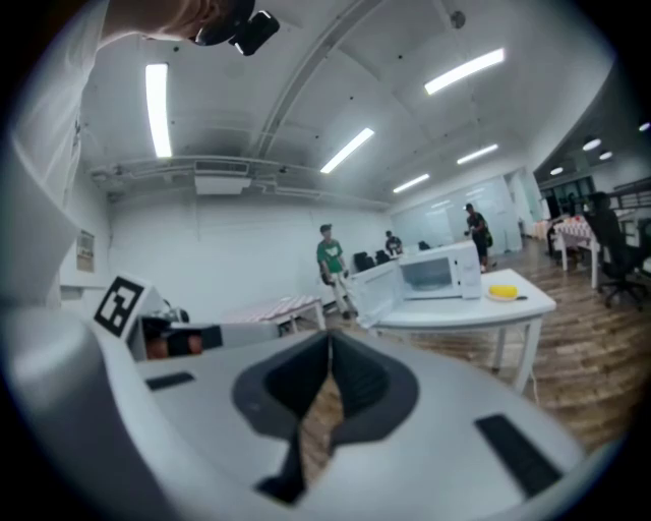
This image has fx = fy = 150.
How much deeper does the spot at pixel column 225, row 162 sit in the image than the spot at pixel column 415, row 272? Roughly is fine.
94 cm

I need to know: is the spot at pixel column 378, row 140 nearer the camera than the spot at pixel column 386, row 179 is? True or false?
true

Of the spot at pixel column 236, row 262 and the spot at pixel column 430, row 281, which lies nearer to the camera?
the spot at pixel column 430, row 281

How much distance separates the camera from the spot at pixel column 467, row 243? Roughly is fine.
66 cm

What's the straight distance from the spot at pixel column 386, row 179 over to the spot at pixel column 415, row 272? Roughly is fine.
565 cm

